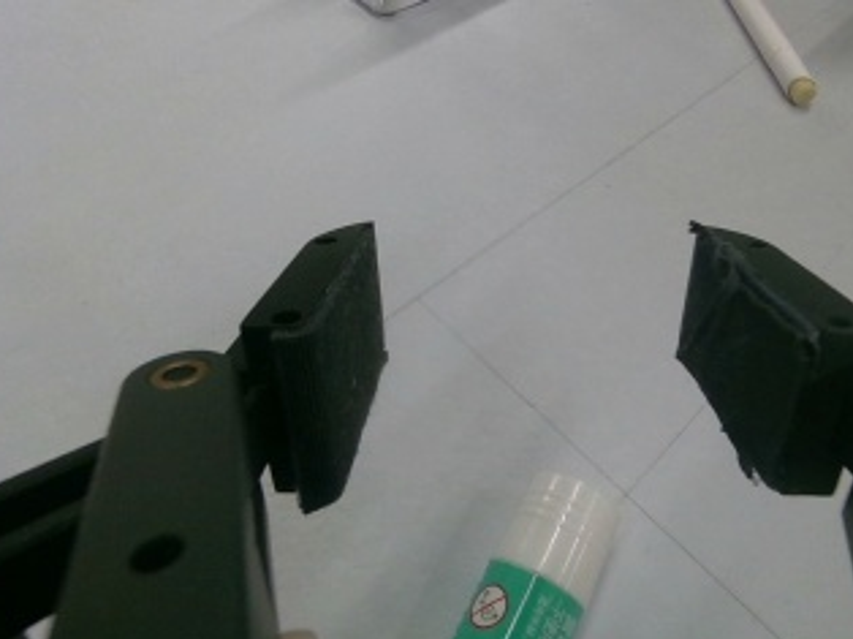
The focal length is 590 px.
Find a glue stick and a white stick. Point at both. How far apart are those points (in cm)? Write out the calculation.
Glue stick: pixel (536, 588), depth ≈ 13.1 cm
White stick: pixel (767, 36), depth ≈ 29.4 cm
Offset across the image ≈ 24.1 cm
Depth offset = 29.4 - 13.1 = 16.3 cm
Total distance = √(offset across the image² + depth offset²) = √(24.1² + 16.3²) = 29.1 cm
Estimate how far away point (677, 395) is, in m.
0.19
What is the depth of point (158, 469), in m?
0.06
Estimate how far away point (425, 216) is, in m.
0.22
